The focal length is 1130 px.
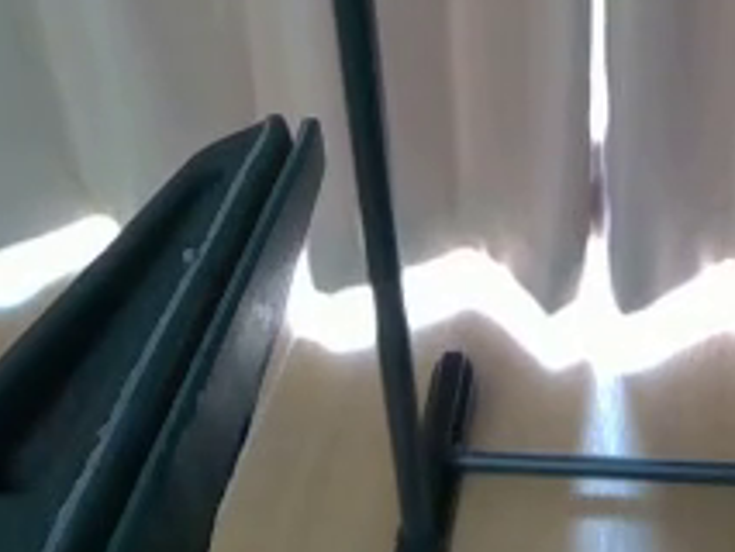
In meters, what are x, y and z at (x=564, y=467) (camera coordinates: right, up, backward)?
(0.163, -0.160, -0.933)

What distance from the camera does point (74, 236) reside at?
1.231 metres

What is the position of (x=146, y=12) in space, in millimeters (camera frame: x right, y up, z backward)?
(-182, 226, -1010)

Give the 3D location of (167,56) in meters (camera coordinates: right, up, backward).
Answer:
(-0.169, 0.193, -1.036)

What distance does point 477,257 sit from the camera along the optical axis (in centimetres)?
109.9

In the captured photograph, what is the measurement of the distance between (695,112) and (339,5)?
0.409m

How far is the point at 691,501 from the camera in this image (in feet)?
2.949

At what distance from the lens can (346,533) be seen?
924 mm

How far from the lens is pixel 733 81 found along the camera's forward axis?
886mm

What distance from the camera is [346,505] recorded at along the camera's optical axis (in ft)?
3.093

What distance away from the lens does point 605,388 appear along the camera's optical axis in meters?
0.994

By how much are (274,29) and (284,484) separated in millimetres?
383

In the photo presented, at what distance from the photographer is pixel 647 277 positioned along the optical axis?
1.016m

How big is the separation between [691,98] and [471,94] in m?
0.197

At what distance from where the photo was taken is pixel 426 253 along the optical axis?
3.611 ft
